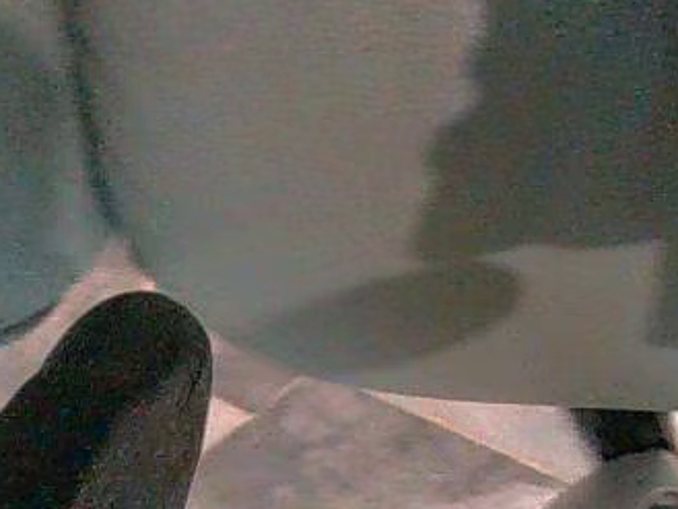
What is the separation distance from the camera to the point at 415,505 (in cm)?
67.7

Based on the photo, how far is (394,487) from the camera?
67.9cm

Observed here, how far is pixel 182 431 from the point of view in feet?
0.302

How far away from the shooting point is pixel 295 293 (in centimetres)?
16.7

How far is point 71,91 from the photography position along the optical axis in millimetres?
160

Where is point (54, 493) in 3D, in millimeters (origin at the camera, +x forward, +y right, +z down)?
(67, -22, 19)

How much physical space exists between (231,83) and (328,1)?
22 millimetres

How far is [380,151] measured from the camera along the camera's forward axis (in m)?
0.148

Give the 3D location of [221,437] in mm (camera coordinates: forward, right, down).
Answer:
(734, -102, 160)

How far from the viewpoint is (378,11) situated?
0.448ft

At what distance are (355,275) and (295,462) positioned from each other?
57.5 centimetres

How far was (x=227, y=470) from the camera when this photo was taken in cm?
73.8

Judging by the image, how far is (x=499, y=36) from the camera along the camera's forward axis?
13.6 centimetres

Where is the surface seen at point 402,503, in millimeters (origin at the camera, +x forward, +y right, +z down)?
(680, 52, 207)

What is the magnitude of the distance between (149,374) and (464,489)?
0.611 meters

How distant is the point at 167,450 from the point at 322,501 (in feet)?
2.132

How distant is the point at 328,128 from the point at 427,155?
0.018m
